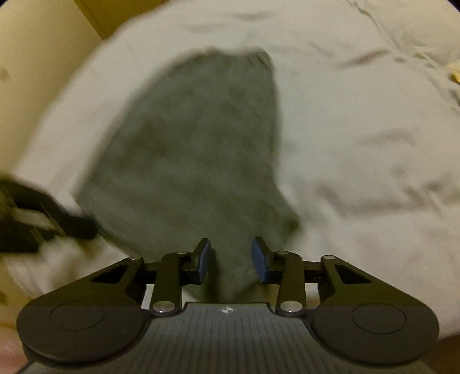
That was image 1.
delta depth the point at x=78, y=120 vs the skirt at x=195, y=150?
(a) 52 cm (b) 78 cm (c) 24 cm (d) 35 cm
c
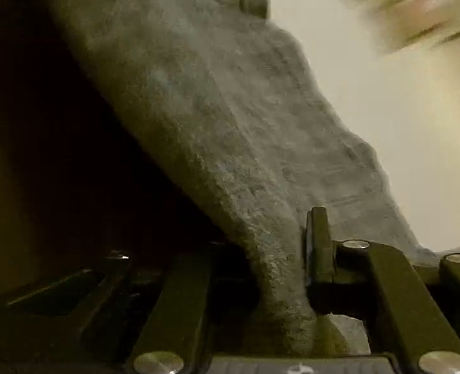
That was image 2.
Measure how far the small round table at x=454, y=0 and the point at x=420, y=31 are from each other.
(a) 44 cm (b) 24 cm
b
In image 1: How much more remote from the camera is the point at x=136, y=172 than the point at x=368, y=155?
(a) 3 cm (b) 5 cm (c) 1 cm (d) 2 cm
b
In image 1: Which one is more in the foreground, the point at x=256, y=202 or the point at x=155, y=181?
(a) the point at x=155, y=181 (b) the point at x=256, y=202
b
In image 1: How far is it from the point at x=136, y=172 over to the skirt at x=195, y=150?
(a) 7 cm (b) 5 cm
a
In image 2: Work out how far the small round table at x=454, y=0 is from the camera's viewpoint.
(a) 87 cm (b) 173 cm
b
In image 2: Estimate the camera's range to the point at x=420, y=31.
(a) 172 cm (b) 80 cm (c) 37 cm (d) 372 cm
a
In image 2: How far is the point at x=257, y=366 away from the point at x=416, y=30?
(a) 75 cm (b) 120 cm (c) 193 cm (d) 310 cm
c
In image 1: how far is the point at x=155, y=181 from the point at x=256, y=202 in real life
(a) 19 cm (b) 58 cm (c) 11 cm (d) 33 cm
c
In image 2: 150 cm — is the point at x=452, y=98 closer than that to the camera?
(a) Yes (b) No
a
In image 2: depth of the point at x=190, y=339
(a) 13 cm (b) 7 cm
b
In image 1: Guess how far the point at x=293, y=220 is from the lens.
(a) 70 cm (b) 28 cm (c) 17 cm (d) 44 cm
c
